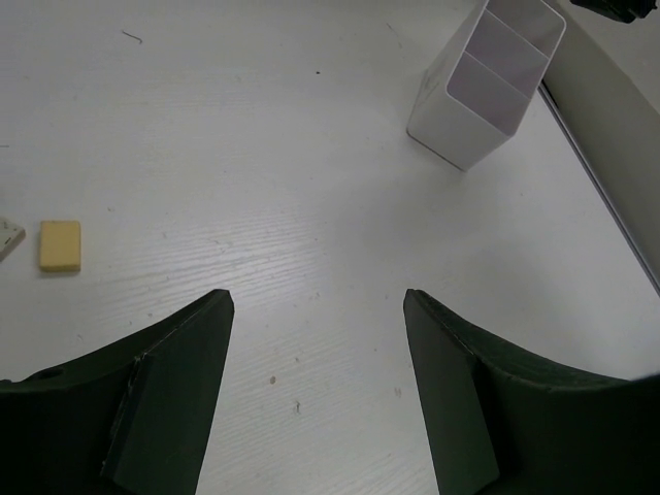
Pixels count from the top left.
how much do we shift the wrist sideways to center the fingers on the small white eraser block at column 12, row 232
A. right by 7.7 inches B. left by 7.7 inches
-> B
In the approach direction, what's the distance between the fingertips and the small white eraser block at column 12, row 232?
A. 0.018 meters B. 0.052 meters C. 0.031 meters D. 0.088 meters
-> D
